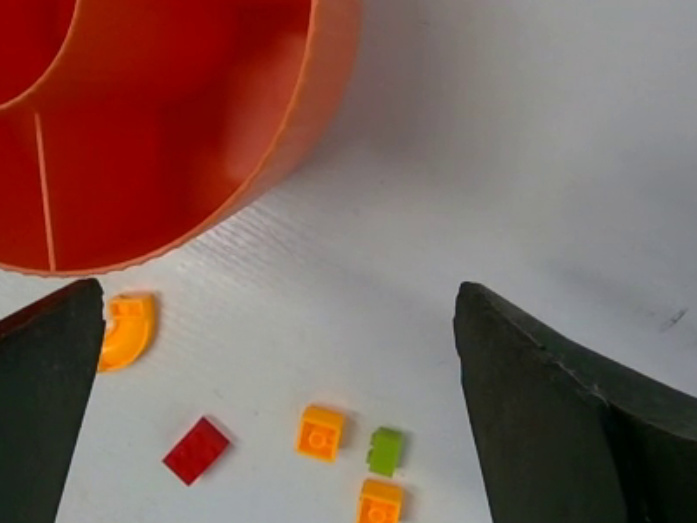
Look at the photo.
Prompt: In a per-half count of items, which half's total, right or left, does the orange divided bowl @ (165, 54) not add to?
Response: Right

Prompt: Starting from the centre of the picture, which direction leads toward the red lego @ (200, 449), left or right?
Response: Left

